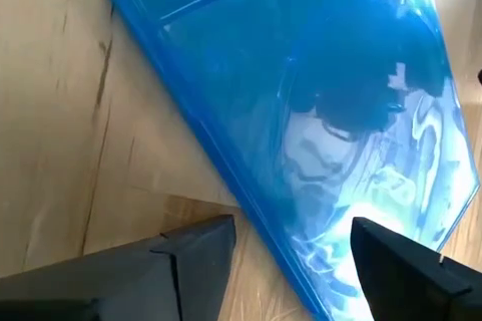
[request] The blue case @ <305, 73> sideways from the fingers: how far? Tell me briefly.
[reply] Best guess: 0.5 centimeters right.
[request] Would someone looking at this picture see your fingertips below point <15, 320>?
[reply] No.
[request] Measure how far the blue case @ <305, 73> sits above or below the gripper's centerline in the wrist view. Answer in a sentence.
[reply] That's 4.8 centimeters up, gripper frame.
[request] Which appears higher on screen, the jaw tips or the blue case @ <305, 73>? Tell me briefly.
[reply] In the image, the blue case @ <305, 73> appears higher than the jaw tips.
